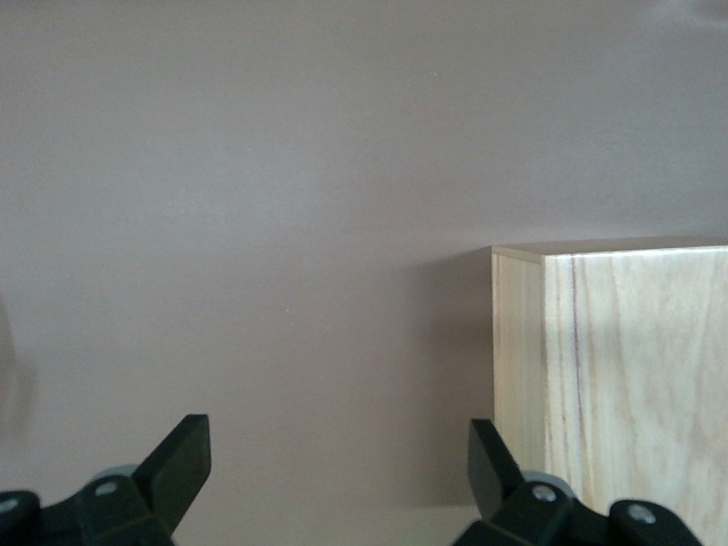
How much more distant from the viewpoint is pixel (49, 148) than pixel (565, 505)? I need it in centimetres. Number only.
Answer:
54.6
30 cm: is pixel (675, 201) farther than that from the camera? Reply YES or NO.
Answer:
YES
In terms of distance to the camera, which is greater: pixel (340, 204) or pixel (536, 364)?
Answer:
pixel (340, 204)
depth from camera for pixel (297, 341)
I need it in centimetres. Number only.
Answer:
67.5
How far back from the lens is pixel (415, 504)? I need it in centimetres. Number only.
Answer:
69.8
